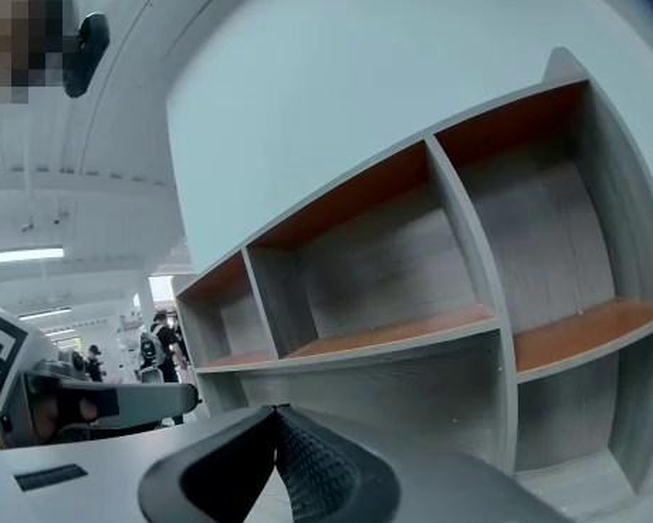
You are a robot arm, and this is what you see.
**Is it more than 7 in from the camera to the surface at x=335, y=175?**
yep

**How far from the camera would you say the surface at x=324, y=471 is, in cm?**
5.9 cm

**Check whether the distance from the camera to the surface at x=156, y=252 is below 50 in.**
nope

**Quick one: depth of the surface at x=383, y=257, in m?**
0.383 m

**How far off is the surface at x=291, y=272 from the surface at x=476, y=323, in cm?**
33.1 cm

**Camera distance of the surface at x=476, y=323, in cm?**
20.5 cm

